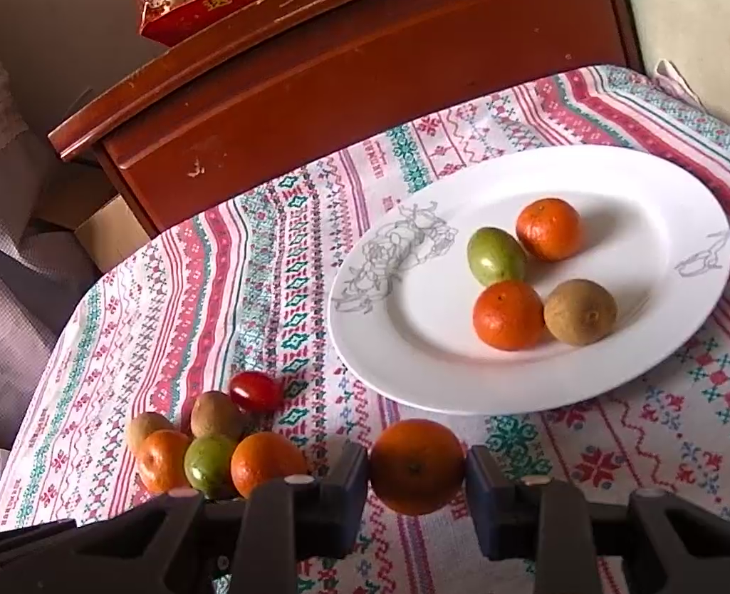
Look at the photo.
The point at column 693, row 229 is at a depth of 211 mm.
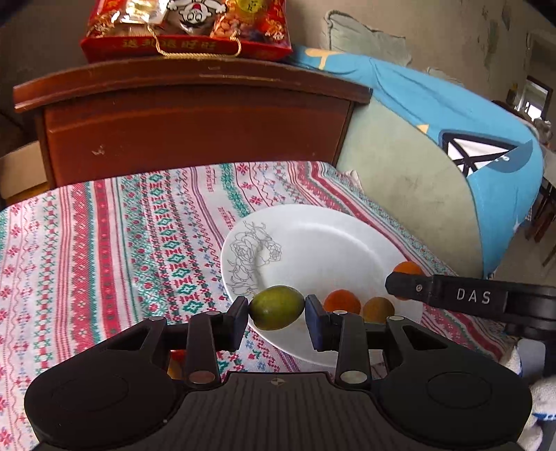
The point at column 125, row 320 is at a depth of 165 mm.
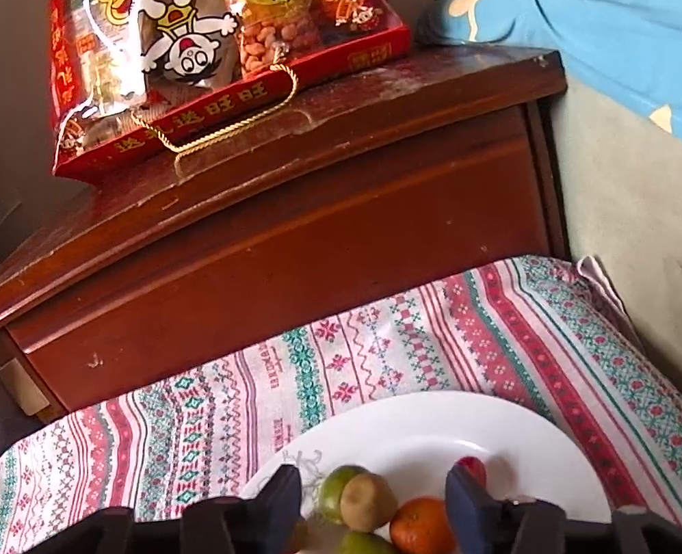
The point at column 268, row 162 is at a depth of 313 mm.
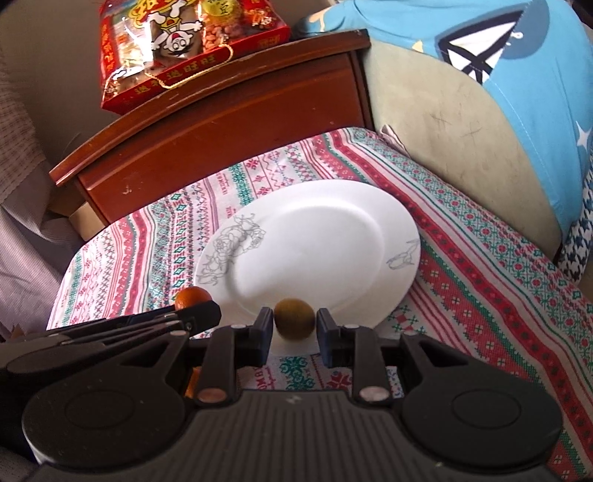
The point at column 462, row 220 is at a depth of 213 mm.
